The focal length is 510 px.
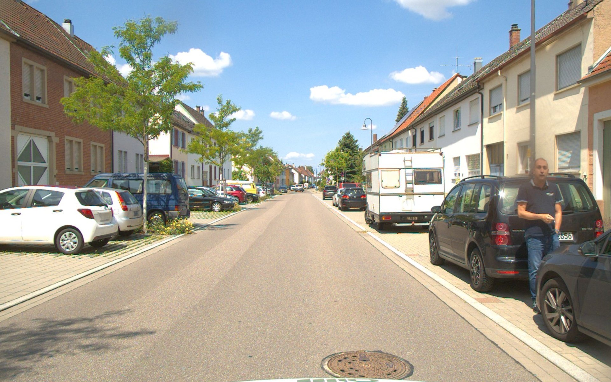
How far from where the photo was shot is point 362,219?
24054mm

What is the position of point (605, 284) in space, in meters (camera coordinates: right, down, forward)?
(2.56, 0.80, 4.46)

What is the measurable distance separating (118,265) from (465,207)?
7.02 m

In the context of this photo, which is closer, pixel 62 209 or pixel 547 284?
pixel 547 284

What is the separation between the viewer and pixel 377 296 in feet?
24.2

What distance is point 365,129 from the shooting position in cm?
4469

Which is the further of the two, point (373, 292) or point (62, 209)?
point (62, 209)

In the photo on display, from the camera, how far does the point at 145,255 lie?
39.5 feet

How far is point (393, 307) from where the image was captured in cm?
674

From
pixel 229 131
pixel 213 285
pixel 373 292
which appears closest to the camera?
pixel 373 292

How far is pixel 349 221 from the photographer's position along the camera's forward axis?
2322 cm

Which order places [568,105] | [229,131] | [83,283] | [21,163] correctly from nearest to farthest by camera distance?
1. [83,283]
2. [568,105]
3. [21,163]
4. [229,131]

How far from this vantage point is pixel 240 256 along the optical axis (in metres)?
11.5

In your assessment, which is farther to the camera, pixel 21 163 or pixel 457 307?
pixel 21 163

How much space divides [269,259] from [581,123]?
491 inches

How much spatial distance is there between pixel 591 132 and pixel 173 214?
47.8 ft

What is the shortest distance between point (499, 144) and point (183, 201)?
52.1ft

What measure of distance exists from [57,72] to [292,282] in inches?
854

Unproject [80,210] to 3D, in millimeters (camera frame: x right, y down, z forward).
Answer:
(-5284, 487, 11790)

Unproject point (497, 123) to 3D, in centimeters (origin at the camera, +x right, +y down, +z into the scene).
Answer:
(918, -301, 2521)

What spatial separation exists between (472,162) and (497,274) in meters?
23.8

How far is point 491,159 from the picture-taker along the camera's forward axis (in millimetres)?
26504

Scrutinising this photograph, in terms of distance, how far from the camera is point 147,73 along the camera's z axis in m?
17.2
